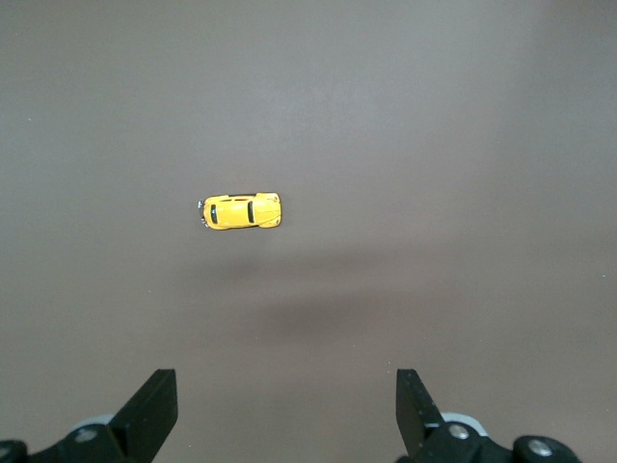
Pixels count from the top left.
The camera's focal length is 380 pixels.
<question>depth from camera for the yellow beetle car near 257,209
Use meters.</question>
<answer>It's 0.502 meters away.</answer>
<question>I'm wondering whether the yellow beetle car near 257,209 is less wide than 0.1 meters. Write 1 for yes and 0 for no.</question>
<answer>1</answer>
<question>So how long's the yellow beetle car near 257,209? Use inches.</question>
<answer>Roughly 4.4 inches.</answer>
